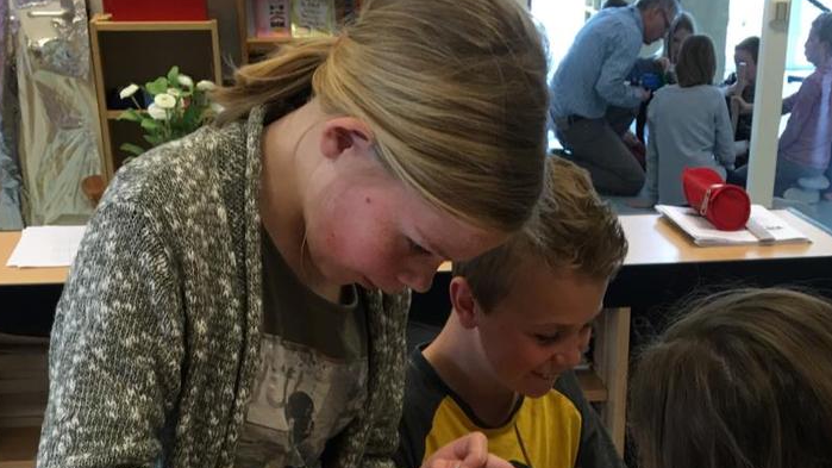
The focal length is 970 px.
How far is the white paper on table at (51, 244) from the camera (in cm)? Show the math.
Edge pixels: (7, 265), (86, 226)
True size ~ 15.8 cm
Size in the image = sqrt((86 - 7)**2 + (265 - 226)**2) = 88 px
Depth = focal length * true size / size in the image = 970 * 15.8 / 88 = 174.2 cm
